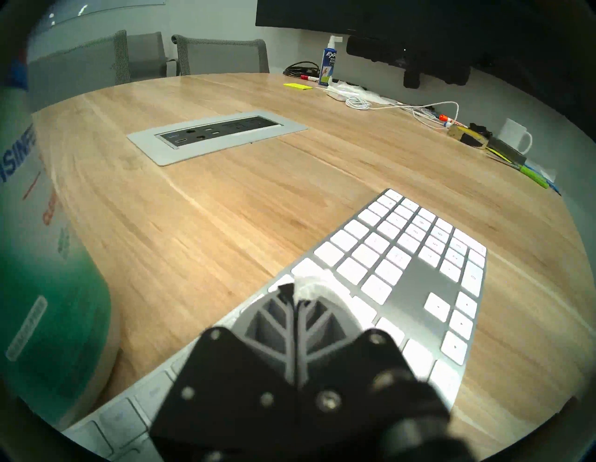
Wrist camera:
the white keyboard @ (419,276) depth from viewpoint	15 cm.
the surface at (138,180) depth from viewpoint	20 cm.
the silver outlet panel @ (219,135) depth from viewpoint	30 cm.
the disinfecting wipe @ (315,285) depth from viewpoint	12 cm.
the surface at (468,66) depth from viewpoint	58 cm.
the surface at (382,18) depth from viewpoint	67 cm.
farther from viewpoint the surface at (169,50) vs the surface at (203,102)	The surface at (169,50).
